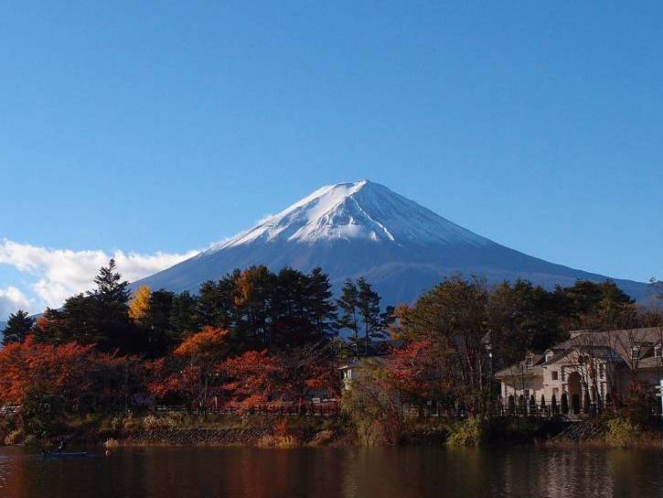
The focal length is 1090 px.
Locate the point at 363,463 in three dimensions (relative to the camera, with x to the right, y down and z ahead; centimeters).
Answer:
(108, 729, 3705)

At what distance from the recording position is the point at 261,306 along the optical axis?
69.3 m

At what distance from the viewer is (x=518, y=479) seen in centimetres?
3008

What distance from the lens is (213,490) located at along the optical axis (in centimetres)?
2911

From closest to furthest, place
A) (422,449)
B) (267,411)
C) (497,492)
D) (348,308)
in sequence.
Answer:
(497,492) < (422,449) < (267,411) < (348,308)

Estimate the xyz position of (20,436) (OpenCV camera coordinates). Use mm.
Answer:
(-16977, 10212, 58967)

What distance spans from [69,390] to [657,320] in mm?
31453

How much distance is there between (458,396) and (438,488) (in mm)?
19995

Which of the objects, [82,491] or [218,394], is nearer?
[82,491]

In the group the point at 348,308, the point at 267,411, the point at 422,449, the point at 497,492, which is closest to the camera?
the point at 497,492

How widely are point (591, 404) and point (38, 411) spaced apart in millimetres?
29341

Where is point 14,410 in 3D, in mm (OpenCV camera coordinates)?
(-17527, 8916, 59639)

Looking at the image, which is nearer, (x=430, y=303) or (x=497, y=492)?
(x=497, y=492)

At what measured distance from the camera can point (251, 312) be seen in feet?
227

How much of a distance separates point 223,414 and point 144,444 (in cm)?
430

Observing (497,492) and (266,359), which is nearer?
(497,492)

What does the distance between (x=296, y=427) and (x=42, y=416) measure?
619 inches

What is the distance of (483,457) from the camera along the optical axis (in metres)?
39.0

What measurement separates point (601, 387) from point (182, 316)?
29051 mm

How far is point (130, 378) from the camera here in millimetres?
62314

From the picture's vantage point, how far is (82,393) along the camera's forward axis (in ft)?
197

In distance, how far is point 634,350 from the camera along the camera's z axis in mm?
47022

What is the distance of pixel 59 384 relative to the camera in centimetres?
5891
